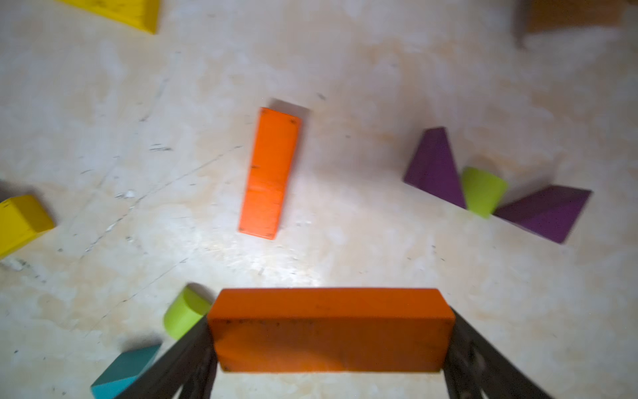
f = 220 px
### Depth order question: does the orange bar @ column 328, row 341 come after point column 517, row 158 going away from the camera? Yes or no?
no

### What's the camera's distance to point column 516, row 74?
I'd estimate 17.7 centimetres.

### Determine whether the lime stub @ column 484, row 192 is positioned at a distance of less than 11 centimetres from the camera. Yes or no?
no

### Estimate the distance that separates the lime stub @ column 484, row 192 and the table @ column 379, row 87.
Just about 11.1 centimetres.

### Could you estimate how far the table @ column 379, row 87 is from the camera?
It's 17.5 centimetres away.

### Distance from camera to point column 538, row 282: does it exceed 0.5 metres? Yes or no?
no

